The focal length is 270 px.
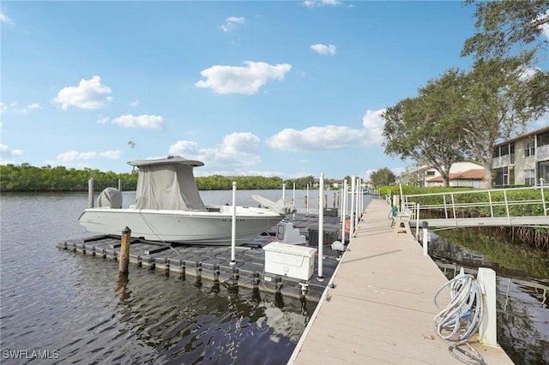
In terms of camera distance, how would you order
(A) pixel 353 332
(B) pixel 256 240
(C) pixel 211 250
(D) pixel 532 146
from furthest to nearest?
(D) pixel 532 146
(B) pixel 256 240
(C) pixel 211 250
(A) pixel 353 332

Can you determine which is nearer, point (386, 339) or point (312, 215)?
point (386, 339)

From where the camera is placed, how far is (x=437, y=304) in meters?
4.34

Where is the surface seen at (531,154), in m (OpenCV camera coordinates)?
(22.70, -2.46, 24.08)

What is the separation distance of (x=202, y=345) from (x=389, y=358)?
318 cm

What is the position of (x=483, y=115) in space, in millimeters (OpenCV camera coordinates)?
(14024, -4521, 18297)

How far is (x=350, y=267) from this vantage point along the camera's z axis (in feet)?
20.7

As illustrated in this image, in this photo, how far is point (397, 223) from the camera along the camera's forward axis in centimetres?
1053

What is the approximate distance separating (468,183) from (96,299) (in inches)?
2090

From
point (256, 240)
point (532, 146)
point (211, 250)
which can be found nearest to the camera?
point (211, 250)

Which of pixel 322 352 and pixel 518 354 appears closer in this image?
pixel 322 352

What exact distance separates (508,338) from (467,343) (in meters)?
2.88

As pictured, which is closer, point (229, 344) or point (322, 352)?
point (322, 352)

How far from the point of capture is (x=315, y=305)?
5.95 m

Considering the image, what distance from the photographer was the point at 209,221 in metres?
9.12

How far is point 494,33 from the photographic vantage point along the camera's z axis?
13945 mm

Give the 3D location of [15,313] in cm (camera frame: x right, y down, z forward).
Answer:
(-564, 285, 595)

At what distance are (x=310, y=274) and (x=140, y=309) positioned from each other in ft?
12.8

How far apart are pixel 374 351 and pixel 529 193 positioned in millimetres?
13736

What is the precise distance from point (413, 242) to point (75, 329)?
945 centimetres

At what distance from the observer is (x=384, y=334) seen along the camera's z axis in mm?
3496

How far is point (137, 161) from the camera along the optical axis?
10.2 meters

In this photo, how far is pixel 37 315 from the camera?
19.1ft
